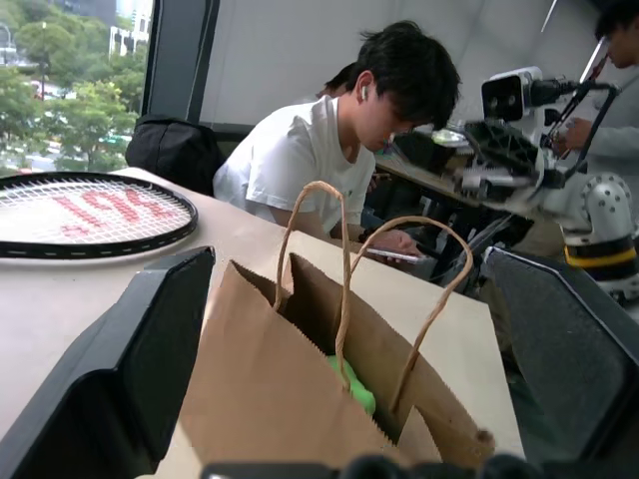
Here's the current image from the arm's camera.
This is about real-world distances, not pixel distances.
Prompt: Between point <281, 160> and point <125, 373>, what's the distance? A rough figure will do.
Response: 32 in

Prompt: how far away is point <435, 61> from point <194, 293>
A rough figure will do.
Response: 32 in

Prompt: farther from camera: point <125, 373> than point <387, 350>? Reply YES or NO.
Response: NO

